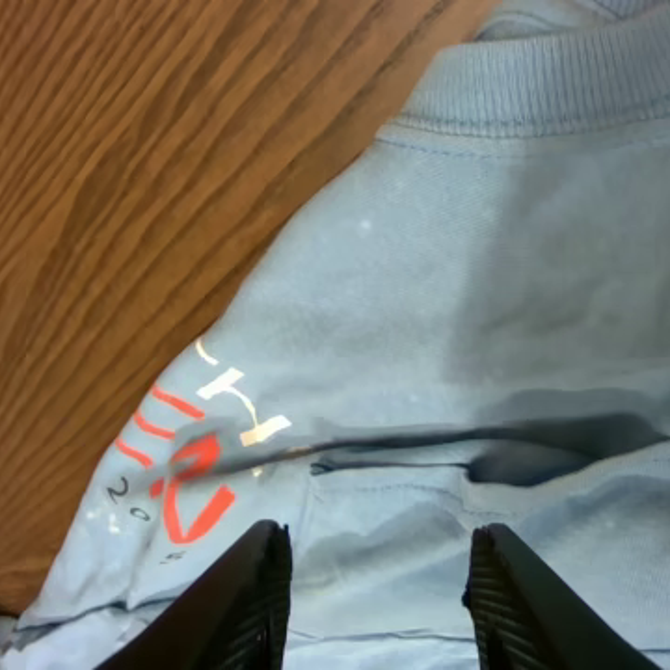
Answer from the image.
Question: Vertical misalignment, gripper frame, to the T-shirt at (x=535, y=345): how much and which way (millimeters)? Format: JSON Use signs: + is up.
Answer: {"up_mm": 3}

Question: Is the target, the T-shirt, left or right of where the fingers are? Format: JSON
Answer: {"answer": "right"}

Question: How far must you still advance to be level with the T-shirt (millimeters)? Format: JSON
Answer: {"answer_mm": 69}

